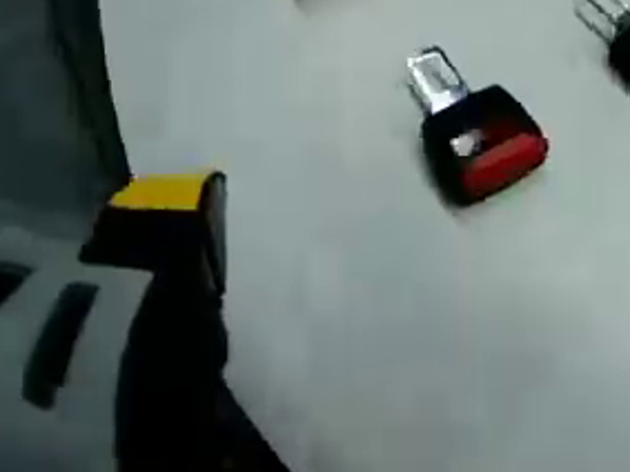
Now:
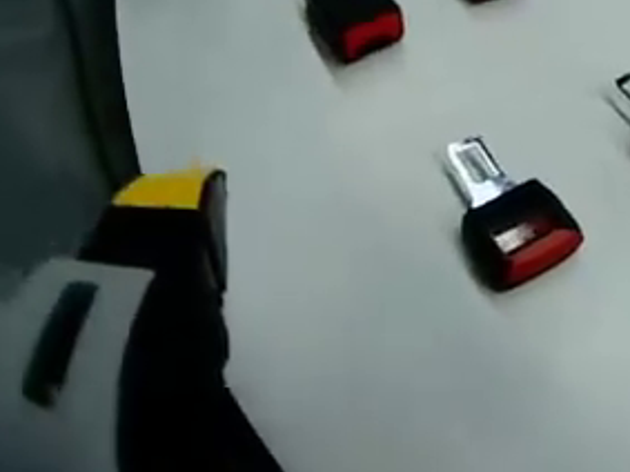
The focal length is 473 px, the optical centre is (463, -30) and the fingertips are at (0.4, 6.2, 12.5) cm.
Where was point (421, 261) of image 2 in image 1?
[380, 176]
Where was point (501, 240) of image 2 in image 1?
[457, 143]
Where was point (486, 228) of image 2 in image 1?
[447, 133]
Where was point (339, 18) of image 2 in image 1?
out of view
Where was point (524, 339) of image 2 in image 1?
[487, 253]
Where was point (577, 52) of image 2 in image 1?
out of view
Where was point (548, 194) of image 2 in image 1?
[510, 100]
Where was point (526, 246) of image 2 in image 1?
[485, 150]
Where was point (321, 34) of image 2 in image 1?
out of view
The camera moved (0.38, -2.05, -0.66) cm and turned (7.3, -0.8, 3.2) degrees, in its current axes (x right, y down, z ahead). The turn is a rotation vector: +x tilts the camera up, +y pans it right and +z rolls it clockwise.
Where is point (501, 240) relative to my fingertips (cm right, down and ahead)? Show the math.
Same point in image 1: (457, 143)
Lens distortion: too large to triangulate
Estimated depth: about 19.5 cm
Right of the camera: about 1.8 cm
Down from the camera: about 12.6 cm
From the fingertips = (right, down, depth) - fingertips = (1.8, 12.6, 19.5) - (0.4, 6.2, 12.5) = (1.4, 6.4, 7.0) cm
If I closed now, would that point be between the fingertips? no
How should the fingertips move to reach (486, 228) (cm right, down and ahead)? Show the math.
Same point in image 1: (447, 133)
Lens distortion: too large to triangulate
Estimated depth: about 20.0 cm
Right of the camera: about 1.1 cm
Down from the camera: about 12.2 cm
From the fingertips = (right, down, depth) - fingertips = (1.1, 12.2, 20.0) - (0.4, 6.2, 12.5) = (0.7, 6.0, 7.5) cm
If I closed now, would that point be between the fingertips? no
